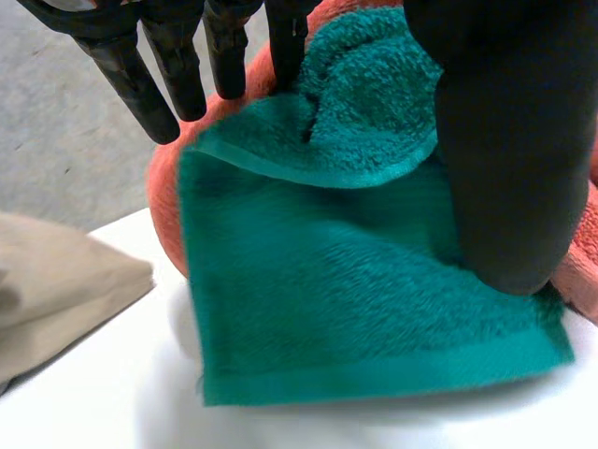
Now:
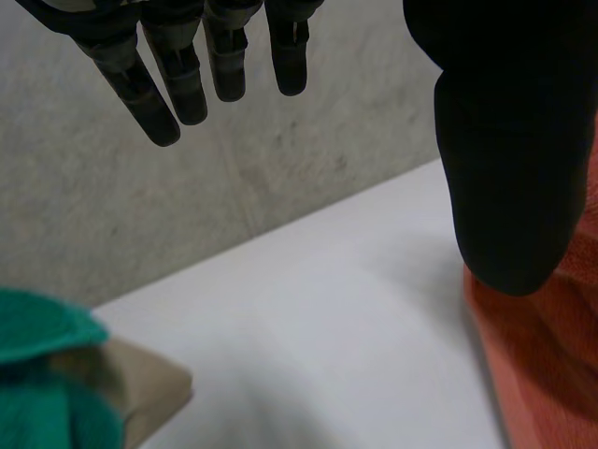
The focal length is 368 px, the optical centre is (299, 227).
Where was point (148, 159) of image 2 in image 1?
[98, 97]
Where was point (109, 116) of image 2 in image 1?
[54, 49]
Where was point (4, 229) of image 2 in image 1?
out of view
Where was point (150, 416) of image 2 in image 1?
[115, 299]
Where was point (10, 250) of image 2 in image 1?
out of view
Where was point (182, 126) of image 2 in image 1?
hidden
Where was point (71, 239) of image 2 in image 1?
[22, 177]
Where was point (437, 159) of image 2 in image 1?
hidden
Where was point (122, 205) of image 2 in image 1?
[74, 143]
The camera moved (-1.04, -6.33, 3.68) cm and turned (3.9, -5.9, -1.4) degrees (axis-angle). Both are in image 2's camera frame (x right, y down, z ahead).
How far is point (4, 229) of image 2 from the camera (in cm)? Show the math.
Same point in image 1: out of view, so can't triangulate
Depth by eye ≈ 50.2 cm
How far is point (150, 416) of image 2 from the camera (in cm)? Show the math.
Same point in image 1: (115, 299)
Lens distortion: small
With the camera's turn undone = (115, 299) rotated by (-3.9, 5.9, 1.4) degrees = (156, 318)
Shift in y = 318 - 416 = -98 px
Pixels from centre = 318 - 227 = 91 px
Depth = (focal length * move down - pixels from centre * move ahead) / shift = (368 * (-6.33) - 91 * 3.68) / (-98) = (-2329.44 - 334.88) / (-98) = -2664.32 / (-98) = 27.2 cm
